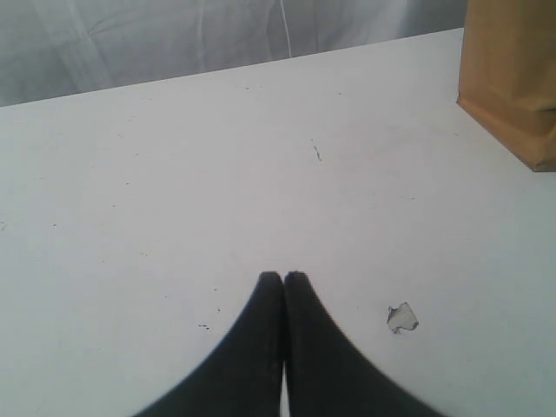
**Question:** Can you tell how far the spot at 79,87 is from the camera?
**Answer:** 75.6 cm

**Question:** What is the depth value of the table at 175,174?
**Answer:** 45.8 cm

